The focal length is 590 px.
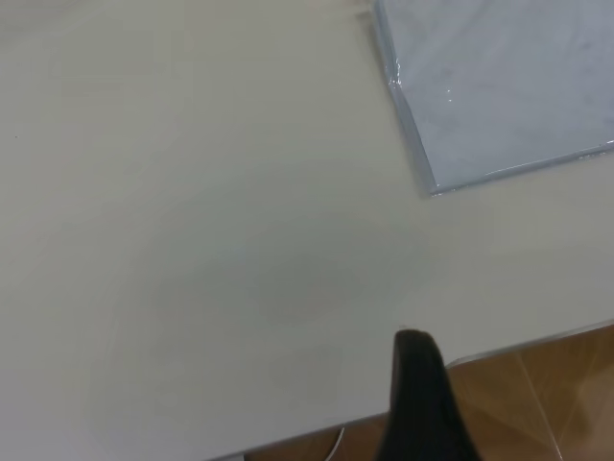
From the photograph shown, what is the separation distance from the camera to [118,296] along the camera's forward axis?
50.4 centimetres

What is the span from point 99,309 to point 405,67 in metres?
0.367

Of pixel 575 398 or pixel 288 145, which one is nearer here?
pixel 288 145

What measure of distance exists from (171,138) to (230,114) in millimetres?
62

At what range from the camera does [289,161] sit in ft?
1.809

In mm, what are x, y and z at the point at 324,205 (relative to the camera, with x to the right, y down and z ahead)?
(10, -29, 530)

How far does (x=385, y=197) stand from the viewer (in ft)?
1.738

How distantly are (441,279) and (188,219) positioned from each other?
230 mm

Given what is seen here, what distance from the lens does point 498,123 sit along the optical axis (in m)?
0.555

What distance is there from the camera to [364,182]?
0.537m

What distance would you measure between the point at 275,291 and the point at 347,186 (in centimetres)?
11.9

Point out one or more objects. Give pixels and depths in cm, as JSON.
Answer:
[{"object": "bag", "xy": [432, 187], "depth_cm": 53.2}]

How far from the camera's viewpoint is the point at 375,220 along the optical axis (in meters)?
0.521

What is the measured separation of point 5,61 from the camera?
0.625 metres

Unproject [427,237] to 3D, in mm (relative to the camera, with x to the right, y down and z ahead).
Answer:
(99, 0, 511)

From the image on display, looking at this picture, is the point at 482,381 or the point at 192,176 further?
the point at 482,381

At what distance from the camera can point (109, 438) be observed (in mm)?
454

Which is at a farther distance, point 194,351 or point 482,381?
point 482,381
